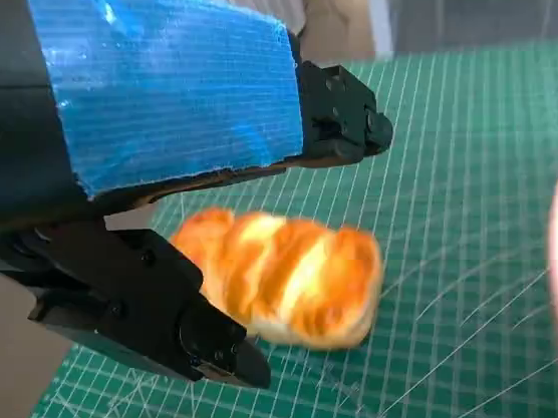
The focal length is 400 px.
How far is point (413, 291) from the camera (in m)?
0.194
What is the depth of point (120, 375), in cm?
21.1
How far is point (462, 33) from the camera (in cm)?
124.5
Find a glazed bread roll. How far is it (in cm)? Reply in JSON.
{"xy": [299, 282], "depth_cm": 16.8}
